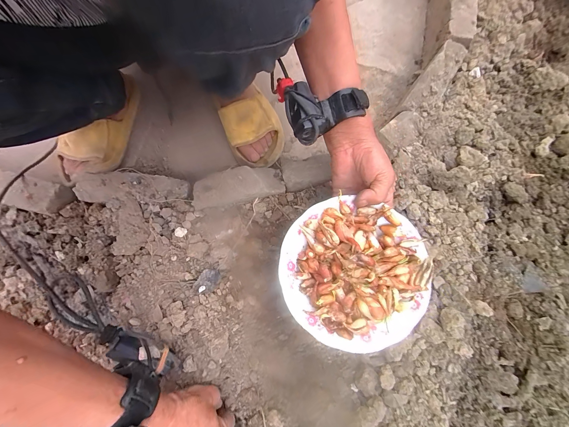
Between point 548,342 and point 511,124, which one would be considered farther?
point 511,124

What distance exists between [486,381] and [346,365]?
18.7 cm

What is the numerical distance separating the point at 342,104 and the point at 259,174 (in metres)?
0.160

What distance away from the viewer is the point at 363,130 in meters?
0.293

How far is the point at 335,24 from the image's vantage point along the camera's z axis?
0.902ft

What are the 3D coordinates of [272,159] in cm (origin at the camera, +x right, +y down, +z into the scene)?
(-2.4, -10.3, 46.3)

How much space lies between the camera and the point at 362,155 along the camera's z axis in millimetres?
289

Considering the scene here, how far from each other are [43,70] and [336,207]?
1.086 ft

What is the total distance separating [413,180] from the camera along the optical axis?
41.0 centimetres

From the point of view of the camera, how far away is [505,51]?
1.476 feet

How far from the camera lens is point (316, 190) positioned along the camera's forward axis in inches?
15.68

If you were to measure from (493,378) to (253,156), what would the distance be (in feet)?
1.620

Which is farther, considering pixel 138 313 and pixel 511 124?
pixel 511 124

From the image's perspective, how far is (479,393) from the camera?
326 millimetres

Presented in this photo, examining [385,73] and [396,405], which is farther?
[385,73]

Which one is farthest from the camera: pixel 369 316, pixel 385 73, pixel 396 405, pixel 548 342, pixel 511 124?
pixel 385 73

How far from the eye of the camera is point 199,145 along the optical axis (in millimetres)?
501

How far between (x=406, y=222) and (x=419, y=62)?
45.9 cm

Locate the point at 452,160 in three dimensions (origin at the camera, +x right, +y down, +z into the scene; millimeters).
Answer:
(290, -91, 416)

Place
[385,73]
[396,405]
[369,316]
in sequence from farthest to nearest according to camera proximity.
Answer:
[385,73], [396,405], [369,316]

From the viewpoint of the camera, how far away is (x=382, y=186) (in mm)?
279

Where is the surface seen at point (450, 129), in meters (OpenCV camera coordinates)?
(0.293, -0.148, 0.426)

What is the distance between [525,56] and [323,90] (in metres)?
0.521
